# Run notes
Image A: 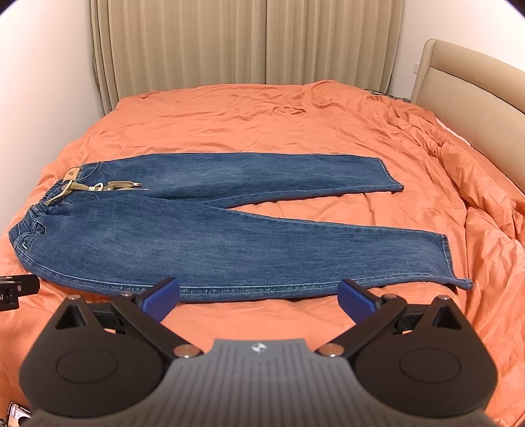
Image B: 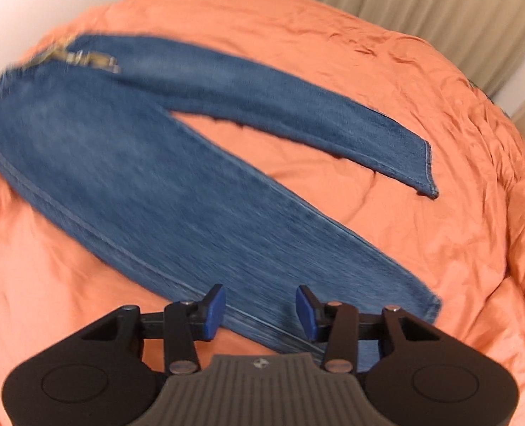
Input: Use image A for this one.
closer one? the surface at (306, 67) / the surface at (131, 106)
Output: The surface at (131, 106).
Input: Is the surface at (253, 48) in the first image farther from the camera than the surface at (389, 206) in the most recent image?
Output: Yes.
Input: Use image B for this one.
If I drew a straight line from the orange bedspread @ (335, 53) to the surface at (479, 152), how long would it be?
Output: Around 19.1 inches.
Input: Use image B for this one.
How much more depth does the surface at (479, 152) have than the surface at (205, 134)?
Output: Around 7.1 inches.
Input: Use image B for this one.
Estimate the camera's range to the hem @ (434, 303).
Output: Around 9.1 inches.
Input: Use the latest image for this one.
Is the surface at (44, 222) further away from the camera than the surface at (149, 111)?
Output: No.
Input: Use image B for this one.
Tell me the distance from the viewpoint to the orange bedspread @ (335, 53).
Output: Around 23.5 inches.
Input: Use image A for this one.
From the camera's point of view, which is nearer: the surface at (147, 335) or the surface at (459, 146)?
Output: The surface at (147, 335).
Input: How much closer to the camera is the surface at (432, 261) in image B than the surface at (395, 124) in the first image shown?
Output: 22.9 inches.
